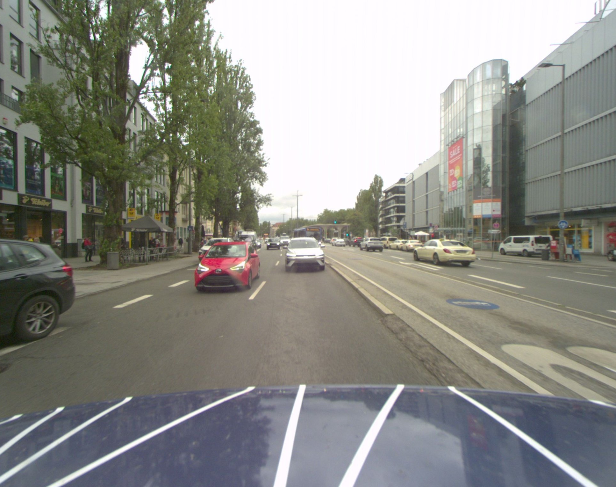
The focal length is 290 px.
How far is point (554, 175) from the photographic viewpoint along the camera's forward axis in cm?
3097

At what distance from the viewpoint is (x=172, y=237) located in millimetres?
22856

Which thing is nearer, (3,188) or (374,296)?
(374,296)

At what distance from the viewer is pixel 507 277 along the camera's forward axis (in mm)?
13500

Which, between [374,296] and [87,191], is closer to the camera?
[374,296]

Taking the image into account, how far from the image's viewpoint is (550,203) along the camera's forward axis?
3147 centimetres

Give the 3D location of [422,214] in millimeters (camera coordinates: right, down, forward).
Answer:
(29581, -7553, 75203)

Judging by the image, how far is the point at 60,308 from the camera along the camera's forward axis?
503 centimetres

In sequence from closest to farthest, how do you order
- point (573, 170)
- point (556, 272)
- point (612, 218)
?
point (556, 272) → point (612, 218) → point (573, 170)

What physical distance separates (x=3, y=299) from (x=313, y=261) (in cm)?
1019

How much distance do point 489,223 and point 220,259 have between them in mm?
42533

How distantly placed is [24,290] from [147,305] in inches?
130

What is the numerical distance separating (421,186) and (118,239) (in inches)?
2934

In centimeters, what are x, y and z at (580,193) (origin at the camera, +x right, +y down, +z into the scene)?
(2574, -469, 2775)

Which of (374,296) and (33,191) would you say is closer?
(374,296)

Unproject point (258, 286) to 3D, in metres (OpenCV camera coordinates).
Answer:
(-1.71, 1.48, 10.02)

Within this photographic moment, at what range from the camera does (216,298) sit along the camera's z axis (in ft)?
26.6

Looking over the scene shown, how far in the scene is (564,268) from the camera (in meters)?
18.4

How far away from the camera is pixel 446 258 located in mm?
15643

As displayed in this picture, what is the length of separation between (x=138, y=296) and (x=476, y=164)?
1579 inches

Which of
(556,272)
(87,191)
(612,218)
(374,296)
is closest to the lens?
(374,296)

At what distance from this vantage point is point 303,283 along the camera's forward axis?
10397 millimetres

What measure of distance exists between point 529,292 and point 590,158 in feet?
87.9
